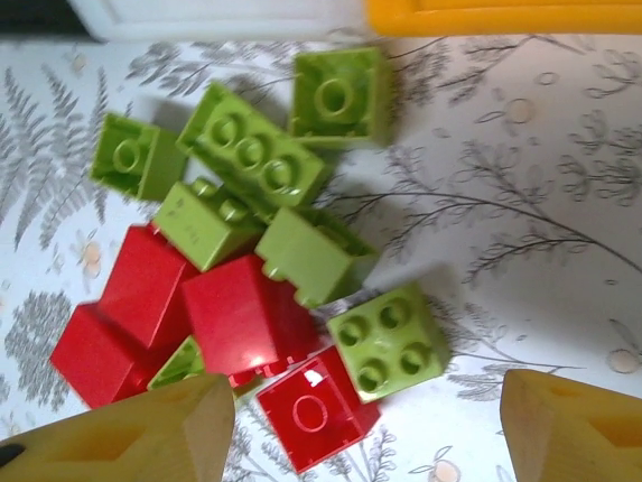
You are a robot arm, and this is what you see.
Which edge of the image, right or left, should be trimmed inward to remove the green four-stud block at (389, 340) while keeping the red lego at (250, 326)?
(1) right
(2) left
(1)
Which way would a fan aimed from the green four-stud block at (389, 340) at the red lego at (250, 326) push the air, right or left as seen by the camera?
(1) right
(2) left
(2)
With image rows numbered from the top starting at zero, is the row number of the small red plastic brick at (317, 415) smaller than that of the red lego at (250, 326)?
(1) yes
(2) no
(2)
